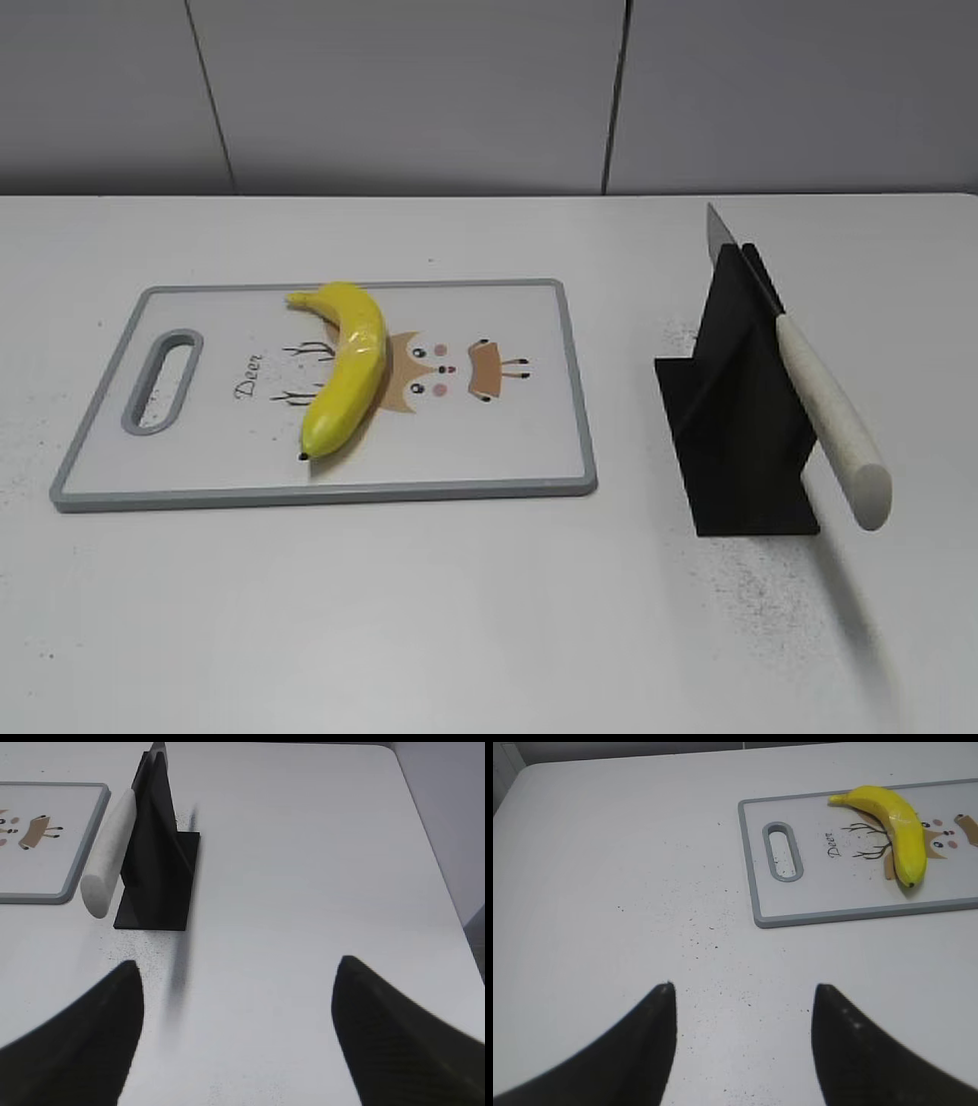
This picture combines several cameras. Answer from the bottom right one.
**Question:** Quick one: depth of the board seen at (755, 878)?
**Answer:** 44.4 centimetres.

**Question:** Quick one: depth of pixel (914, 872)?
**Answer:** 40.1 centimetres.

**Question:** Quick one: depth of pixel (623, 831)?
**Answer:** 51.6 centimetres.

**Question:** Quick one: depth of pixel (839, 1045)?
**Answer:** 9.4 centimetres.

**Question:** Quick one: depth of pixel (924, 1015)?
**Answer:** 33.8 centimetres.

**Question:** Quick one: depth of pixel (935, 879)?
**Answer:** 42.9 centimetres.

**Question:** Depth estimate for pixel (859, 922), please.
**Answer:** 40.4 centimetres.

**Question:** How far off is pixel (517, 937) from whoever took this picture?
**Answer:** 41.0 centimetres.

